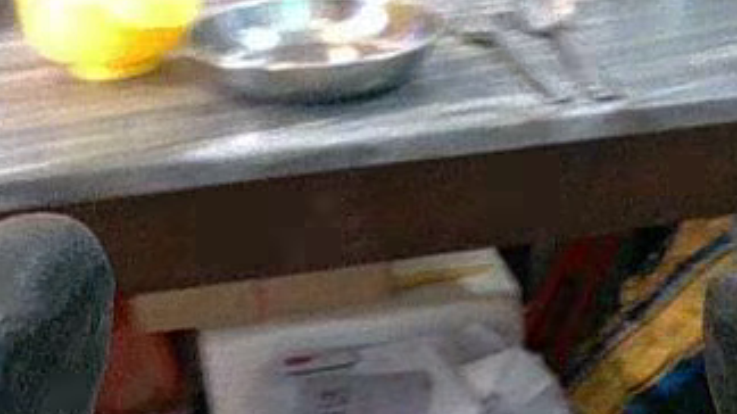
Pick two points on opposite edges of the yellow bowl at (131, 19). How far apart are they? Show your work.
True size ≈ 10.8 cm
Endpoints: (19, 19), (194, 19)
Apparent size = 194 − 19 = 175 px
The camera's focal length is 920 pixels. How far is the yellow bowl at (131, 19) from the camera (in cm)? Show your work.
Distance = focal length × true size ÷ apparent size = 920 × 10.8 ÷ 175 = 56.8 cm
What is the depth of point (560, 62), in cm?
55.6
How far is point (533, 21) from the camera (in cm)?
61.2
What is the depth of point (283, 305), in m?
1.07
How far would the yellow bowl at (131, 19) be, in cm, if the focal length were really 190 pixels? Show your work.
Distance = focal length × true size ÷ apparent size = 190 × 10.8 ÷ 175 = 11.7 cm
